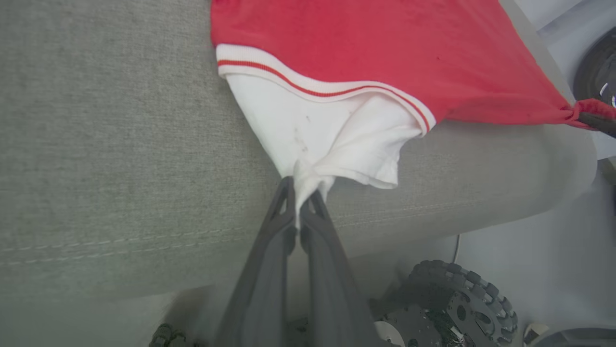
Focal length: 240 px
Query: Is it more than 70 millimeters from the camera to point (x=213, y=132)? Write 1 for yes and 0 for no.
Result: 1
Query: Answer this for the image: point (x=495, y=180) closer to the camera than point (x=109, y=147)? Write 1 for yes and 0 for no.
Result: 0
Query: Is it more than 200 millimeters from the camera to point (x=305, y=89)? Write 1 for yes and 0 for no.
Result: 0
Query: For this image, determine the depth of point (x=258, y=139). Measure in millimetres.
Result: I'd estimate 152 millimeters.
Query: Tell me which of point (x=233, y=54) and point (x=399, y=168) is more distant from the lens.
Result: Probably point (x=399, y=168).
